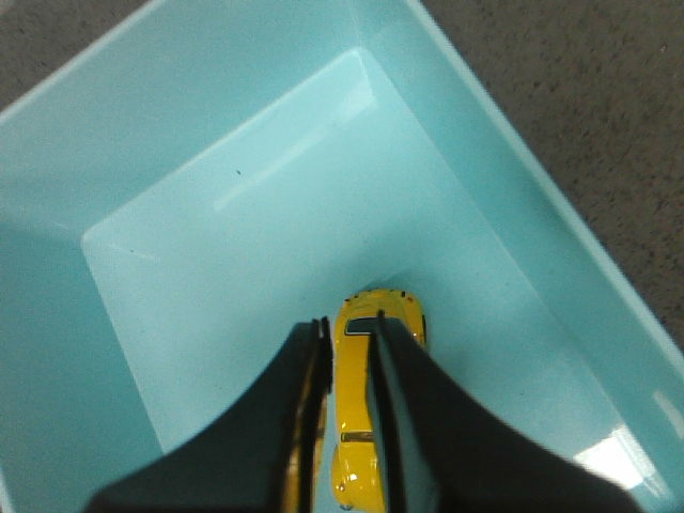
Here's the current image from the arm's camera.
What's the z-distance of the spot at pixel (24, 424) from the camera, in centimetres?
=> 22.5 cm.
What's the z-distance of the spot at pixel (591, 111) from the camera, in centimetres?
=> 28.0 cm.
What's the z-distance of the spot at pixel (429, 417) from the camera, in centimetres?
=> 7.7 cm.
What's the z-distance of the spot at pixel (359, 280) from the camera, in centimetres?
=> 29.0 cm.
What's the z-distance of the spot at pixel (270, 236) from the camera, in centimetres?
=> 30.9 cm.
What's the z-distance of the spot at pixel (34, 383) from the camera, in centimetres?
=> 24.4 cm.
